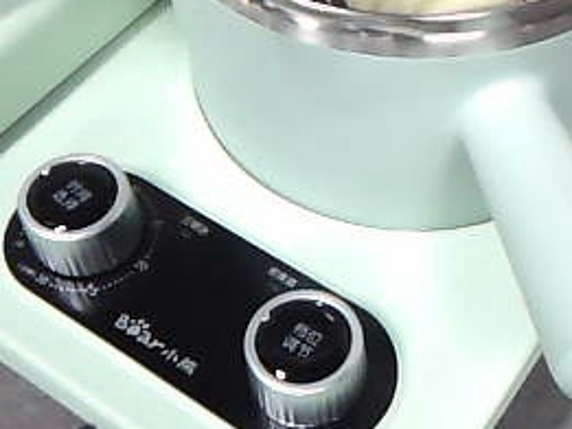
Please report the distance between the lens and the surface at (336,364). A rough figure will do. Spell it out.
twenty-six centimetres
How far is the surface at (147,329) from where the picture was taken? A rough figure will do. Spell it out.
twenty-nine centimetres
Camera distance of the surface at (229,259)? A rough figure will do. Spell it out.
thirty centimetres
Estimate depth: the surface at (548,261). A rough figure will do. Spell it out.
twenty-three centimetres
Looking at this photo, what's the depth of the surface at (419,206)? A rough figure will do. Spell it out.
twenty-nine centimetres
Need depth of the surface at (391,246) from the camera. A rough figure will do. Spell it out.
thirty centimetres
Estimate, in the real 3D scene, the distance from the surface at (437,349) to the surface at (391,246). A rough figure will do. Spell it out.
four centimetres
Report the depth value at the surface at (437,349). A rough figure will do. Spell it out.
twenty-eight centimetres
